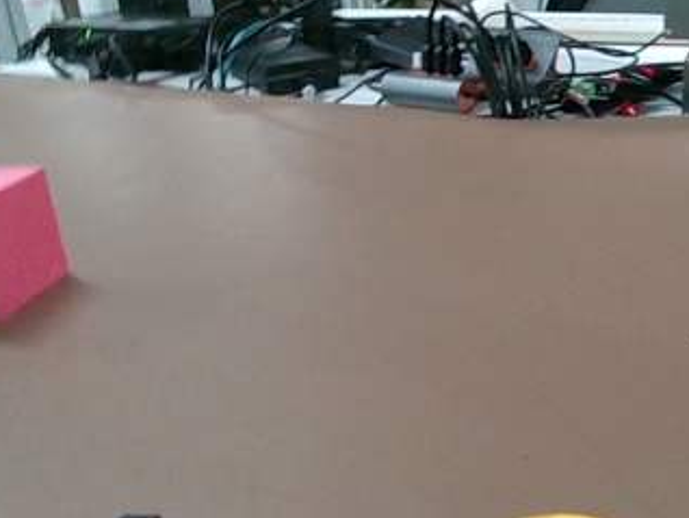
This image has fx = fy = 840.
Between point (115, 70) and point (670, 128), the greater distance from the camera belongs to point (115, 70).
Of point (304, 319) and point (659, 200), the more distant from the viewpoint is point (659, 200).
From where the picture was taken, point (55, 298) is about 44 cm away.
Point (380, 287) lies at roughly 41 cm from the camera.
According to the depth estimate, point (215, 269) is 45 cm from the camera.
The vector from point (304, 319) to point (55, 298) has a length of 14 cm.
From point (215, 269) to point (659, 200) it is 26 cm.
